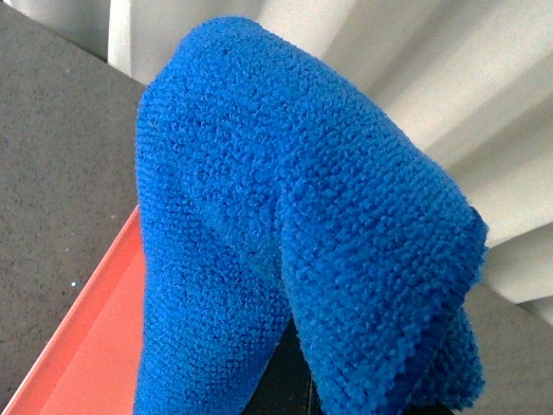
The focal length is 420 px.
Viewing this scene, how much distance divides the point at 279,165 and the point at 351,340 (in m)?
0.033

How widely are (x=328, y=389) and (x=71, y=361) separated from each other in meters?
0.391

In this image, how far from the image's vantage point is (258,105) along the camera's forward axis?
0.084 meters

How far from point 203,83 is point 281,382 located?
6.2 cm

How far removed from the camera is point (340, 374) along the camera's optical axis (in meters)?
0.065

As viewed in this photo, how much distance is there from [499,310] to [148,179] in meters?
0.619

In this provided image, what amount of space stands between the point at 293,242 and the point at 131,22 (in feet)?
1.518

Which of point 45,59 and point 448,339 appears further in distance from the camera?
point 45,59

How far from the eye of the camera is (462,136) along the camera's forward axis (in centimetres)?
40.3

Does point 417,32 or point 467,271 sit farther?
point 417,32

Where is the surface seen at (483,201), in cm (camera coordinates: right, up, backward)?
(23.4, 0.7, -47.0)

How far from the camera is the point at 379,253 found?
66 millimetres

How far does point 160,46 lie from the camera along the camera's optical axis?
486 millimetres

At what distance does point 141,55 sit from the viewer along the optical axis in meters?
0.501

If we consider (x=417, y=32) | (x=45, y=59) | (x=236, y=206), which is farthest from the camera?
(x=45, y=59)

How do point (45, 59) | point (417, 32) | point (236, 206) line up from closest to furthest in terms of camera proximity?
point (236, 206), point (417, 32), point (45, 59)

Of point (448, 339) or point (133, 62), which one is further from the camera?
point (133, 62)

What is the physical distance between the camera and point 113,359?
1.317ft

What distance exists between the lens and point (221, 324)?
0.327 feet

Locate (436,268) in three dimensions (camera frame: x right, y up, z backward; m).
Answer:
(0.025, -0.009, -0.065)

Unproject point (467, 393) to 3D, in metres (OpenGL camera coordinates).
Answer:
(0.031, -0.030, -0.067)

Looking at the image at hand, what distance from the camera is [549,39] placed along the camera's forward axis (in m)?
0.289

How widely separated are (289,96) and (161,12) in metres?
0.420
